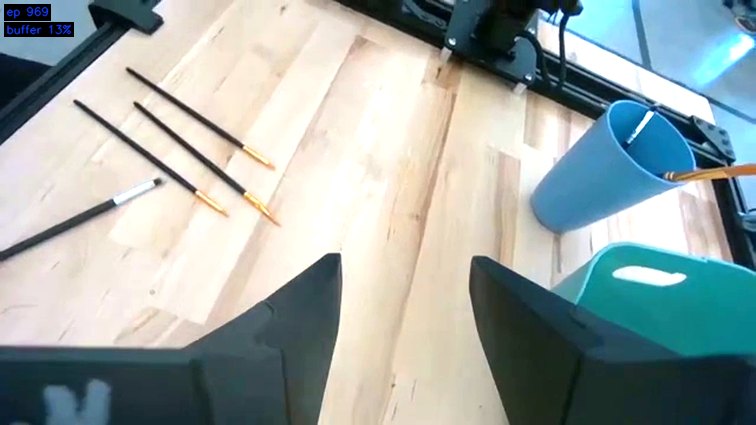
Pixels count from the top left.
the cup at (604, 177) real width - 0.07m
